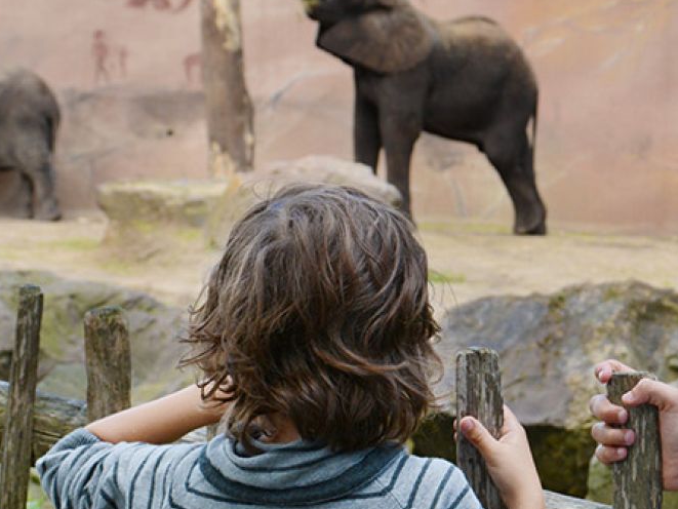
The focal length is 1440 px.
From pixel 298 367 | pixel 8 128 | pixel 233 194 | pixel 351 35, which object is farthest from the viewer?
pixel 8 128

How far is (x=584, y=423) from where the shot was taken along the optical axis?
15.1 feet

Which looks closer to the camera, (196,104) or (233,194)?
(233,194)

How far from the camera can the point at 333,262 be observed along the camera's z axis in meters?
1.54

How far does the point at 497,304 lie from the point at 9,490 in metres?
2.86

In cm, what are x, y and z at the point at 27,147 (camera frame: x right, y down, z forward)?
(-236, -82, 1130)

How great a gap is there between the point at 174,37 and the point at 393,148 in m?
3.43

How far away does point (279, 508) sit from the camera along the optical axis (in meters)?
1.59

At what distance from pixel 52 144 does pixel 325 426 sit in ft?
34.2

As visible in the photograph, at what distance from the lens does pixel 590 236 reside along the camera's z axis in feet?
33.6

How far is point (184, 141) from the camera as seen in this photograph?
12.3m

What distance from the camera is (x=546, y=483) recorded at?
185 inches

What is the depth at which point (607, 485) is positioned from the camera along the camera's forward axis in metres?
4.46

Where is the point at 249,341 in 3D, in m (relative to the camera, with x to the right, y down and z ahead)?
(-0.09, 0.09, 1.57)

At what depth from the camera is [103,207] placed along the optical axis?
27.0 feet

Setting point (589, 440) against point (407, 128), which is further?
point (407, 128)

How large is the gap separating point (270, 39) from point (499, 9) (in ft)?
6.63

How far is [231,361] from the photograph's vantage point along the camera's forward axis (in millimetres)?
1598

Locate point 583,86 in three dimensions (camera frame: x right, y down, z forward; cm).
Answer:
(216, -149, 1262)

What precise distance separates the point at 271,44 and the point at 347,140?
1.03m

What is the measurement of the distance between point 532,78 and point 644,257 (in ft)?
6.10

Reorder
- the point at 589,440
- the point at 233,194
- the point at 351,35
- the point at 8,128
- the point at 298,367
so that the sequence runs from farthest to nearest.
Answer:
1. the point at 8,128
2. the point at 351,35
3. the point at 233,194
4. the point at 589,440
5. the point at 298,367

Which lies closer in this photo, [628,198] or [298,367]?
[298,367]
